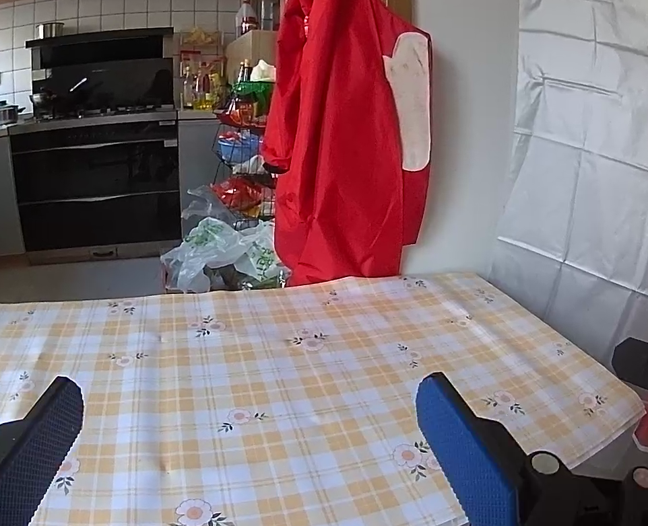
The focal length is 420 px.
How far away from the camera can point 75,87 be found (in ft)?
5.812

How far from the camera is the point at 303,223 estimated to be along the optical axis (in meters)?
0.861

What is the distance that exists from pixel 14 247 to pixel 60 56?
116.6 cm

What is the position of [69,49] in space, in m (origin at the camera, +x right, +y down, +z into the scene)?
(-1.428, -1.273, 1.846)

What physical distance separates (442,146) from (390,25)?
291 mm

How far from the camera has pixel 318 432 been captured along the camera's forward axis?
505 millimetres

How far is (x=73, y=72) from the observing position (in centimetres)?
191.3

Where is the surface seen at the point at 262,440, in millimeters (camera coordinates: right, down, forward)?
(-71, 223, 483)

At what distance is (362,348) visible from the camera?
0.693m

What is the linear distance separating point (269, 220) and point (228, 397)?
109.4 centimetres

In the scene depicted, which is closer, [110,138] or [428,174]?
[428,174]

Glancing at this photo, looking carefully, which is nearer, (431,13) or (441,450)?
(441,450)

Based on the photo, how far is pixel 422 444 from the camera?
499mm

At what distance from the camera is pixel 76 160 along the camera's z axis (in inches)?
69.45

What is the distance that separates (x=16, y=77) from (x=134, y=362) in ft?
7.869

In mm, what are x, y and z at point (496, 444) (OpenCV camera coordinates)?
(43, 42, 86)

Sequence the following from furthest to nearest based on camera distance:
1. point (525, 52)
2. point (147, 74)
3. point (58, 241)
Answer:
point (147, 74), point (58, 241), point (525, 52)

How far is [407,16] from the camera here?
2.399 feet

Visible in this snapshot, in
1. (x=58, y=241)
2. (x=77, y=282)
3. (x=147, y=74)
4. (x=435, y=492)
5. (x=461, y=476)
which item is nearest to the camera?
(x=461, y=476)

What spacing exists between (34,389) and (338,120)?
709 mm

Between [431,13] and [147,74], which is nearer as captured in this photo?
[431,13]

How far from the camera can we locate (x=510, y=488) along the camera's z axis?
2.82 inches

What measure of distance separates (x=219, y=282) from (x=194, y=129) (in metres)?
0.925
